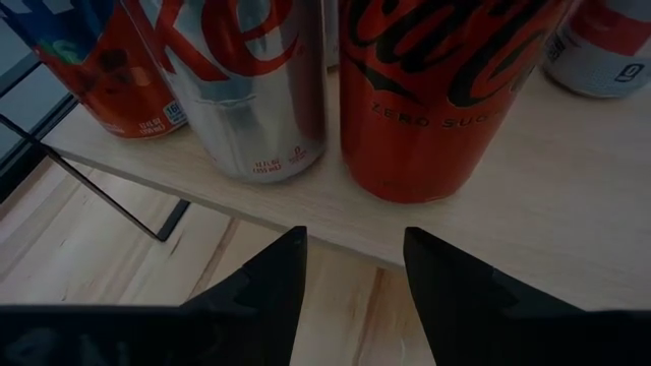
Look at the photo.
**Question:** For a robot that picked up the Coke Zero Sugar can at (439, 55), which way would it carry it to reach the Diet Coke can at (236, 49), left or right in the frame?
(A) right
(B) left
**Answer:** B

**Question:** To steer the gripper away from the Coke Zero Sugar can at (439, 55), which vertical direction in the image is correct?
(A) up
(B) down
**Answer:** B

